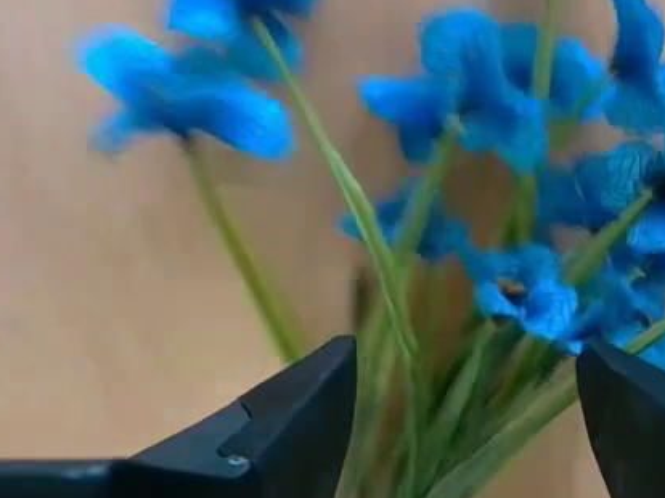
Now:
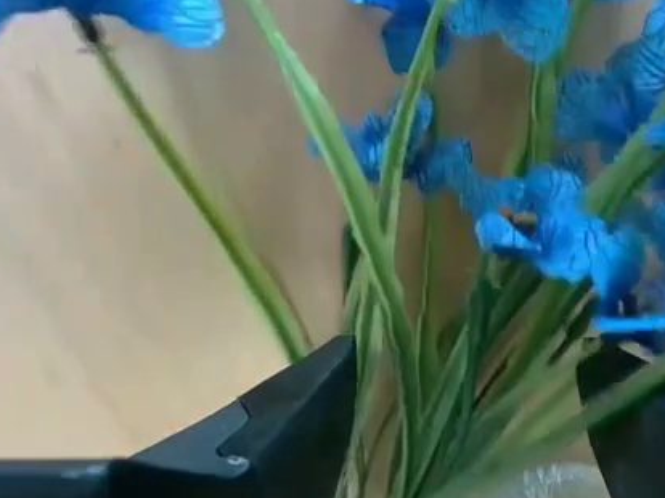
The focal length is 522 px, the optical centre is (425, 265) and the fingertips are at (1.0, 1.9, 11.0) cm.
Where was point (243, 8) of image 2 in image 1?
[306, 129]
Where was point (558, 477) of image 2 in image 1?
out of view
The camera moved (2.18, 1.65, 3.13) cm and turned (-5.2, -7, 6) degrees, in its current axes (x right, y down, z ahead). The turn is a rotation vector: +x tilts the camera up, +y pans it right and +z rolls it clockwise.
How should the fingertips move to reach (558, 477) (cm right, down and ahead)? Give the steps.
Match in image 1: out of view, so can't triangulate
Estimated depth ~ 17.1 cm
Right of the camera = (x - centre x) * depth / focal length = (558 - 425) * 17.1 / 522 = 4.4 cm
Down from the camera = (y - centre y) * depth / focal length = (477 - 265) * 17.1 / 522 = 6.9 cm
Offset = (right, down, depth) - fingertips = (4.4, 6.9, 17.1) - (1.0, 1.9, 11.0) = (3.4, 5.0, 6.1) cm
Between the fingers? no
